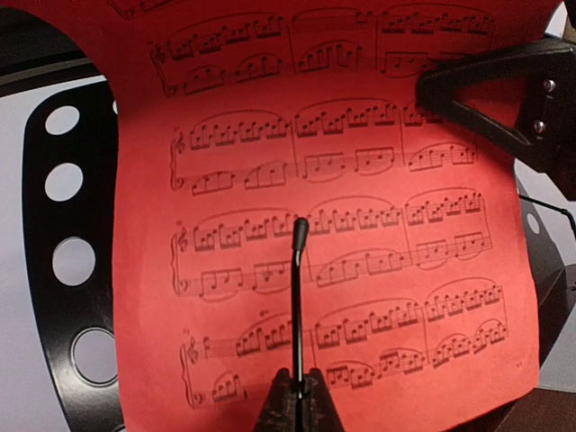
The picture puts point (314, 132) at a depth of 123 mm.
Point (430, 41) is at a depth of 99 mm.
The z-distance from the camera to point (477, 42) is 96 mm.
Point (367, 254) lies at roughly 125 mm from the camera.
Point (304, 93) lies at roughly 118 mm from the camera.
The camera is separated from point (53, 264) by 103 mm.
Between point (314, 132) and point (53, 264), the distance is 129 mm.
